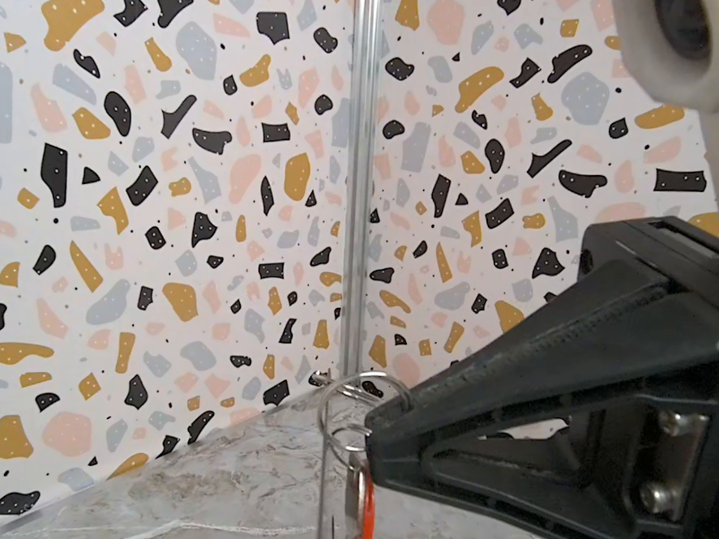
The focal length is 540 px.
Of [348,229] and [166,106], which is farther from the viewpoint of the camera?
[348,229]

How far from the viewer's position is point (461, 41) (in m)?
0.83

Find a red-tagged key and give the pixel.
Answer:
(365, 532)

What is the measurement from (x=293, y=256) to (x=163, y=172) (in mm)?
254

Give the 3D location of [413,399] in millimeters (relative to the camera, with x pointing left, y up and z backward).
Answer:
(-13, -31, -132)

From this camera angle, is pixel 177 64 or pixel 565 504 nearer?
pixel 565 504

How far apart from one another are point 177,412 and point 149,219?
253 mm

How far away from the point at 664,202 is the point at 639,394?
66.1 cm

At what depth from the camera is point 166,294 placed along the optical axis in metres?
0.70

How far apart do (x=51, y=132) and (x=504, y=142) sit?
1.882 ft

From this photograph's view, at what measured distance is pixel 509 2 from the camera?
0.79 m

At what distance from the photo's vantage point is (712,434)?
114 mm

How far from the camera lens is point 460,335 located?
87.0cm

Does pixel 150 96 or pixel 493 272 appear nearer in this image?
pixel 150 96

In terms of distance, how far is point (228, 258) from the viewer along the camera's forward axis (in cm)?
77.0

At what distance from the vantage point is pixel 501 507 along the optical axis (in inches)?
5.31

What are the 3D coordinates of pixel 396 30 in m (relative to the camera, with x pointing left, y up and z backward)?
(-0.053, 0.329, -0.892)

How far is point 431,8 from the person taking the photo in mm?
853
